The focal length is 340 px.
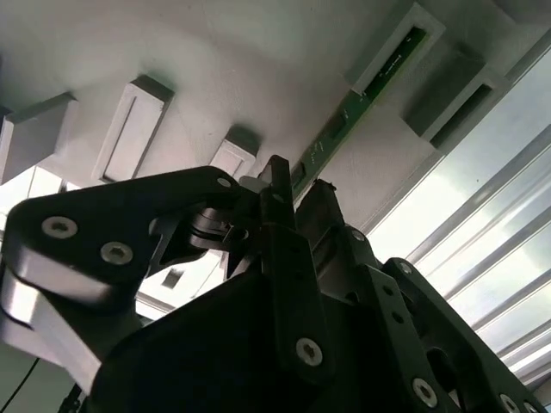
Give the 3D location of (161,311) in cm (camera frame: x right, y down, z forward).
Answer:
(-8.2, 7.8, 24.6)

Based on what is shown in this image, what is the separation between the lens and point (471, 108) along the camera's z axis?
0.444 ft

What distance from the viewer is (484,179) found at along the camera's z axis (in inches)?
7.20

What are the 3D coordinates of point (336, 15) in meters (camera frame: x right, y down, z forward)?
(0.026, -0.078, 0.139)

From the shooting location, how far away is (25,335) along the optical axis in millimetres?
74

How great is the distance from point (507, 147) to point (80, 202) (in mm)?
192

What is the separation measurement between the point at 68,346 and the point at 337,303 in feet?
0.21

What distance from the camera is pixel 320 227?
0.13m

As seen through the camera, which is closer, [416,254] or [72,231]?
[72,231]

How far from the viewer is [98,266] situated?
0.07 m

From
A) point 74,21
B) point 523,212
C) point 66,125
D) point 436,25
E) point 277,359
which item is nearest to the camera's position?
point 277,359

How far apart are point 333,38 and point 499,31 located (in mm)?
69

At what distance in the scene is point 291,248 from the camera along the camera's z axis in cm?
9.4

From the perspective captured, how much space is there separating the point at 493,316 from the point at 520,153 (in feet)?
0.41

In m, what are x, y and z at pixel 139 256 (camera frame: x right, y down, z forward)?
(-0.029, 0.011, 0.073)

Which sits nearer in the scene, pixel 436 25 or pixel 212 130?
pixel 436 25

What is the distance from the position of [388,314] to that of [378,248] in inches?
5.18

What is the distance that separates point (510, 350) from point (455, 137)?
8.12 inches

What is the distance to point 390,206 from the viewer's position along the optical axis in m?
0.19

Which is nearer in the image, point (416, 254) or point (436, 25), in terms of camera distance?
point (436, 25)

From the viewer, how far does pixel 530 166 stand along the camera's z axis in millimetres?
178

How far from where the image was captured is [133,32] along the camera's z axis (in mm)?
144

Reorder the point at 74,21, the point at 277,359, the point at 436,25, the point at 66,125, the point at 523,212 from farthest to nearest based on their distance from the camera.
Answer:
1. the point at 523,212
2. the point at 66,125
3. the point at 74,21
4. the point at 436,25
5. the point at 277,359
